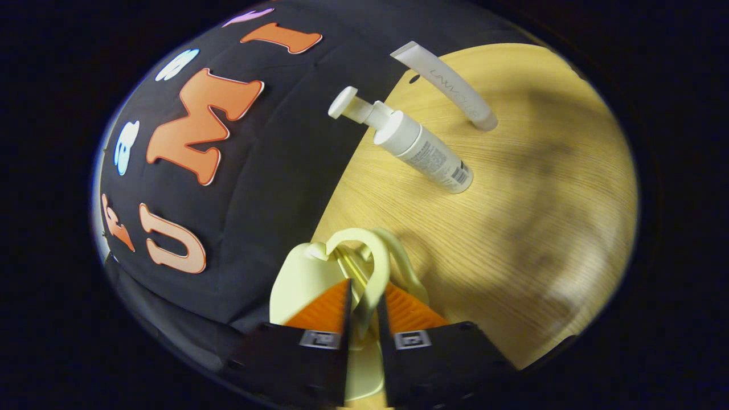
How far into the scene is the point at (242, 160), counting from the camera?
Roughly 45.2 centimetres.

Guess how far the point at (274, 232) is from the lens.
Roughly 60.4 centimetres.

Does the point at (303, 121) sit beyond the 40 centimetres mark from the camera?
Yes.

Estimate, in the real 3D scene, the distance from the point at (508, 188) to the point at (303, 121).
Roughly 57.0 centimetres.

